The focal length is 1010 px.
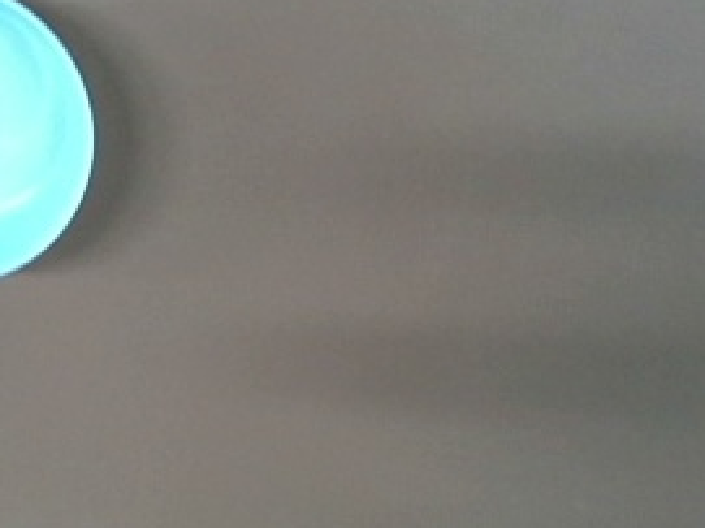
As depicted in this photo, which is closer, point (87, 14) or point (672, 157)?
point (87, 14)

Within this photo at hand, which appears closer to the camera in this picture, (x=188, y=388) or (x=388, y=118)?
(x=388, y=118)

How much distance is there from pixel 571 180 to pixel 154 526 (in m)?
0.24

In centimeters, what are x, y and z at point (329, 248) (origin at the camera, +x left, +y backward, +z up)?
(1.1, -43.6, 0.7)

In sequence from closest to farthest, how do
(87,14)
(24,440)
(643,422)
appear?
(87,14) → (24,440) → (643,422)

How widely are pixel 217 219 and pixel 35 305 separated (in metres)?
0.09

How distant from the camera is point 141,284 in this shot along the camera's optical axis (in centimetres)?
43.2

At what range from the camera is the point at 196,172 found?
1.372 ft

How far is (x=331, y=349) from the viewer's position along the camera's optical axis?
451 millimetres

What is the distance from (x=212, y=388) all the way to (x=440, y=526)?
0.416 ft

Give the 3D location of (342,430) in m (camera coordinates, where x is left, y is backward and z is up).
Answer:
(0.006, -0.465, -0.075)

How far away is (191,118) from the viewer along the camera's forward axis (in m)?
0.41

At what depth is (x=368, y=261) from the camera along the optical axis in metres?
0.44

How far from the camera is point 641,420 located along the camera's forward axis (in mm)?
478

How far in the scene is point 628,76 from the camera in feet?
1.40

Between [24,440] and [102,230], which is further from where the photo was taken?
[24,440]

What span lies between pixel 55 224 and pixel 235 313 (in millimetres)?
96

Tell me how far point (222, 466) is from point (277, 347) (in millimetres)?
65

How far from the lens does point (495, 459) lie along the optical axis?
477 mm

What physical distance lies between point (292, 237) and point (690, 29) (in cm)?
17.8

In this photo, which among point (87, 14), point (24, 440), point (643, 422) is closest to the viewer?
point (87, 14)

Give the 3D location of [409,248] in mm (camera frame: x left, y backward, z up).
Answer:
(-23, -440, 7)

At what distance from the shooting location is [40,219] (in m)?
0.39
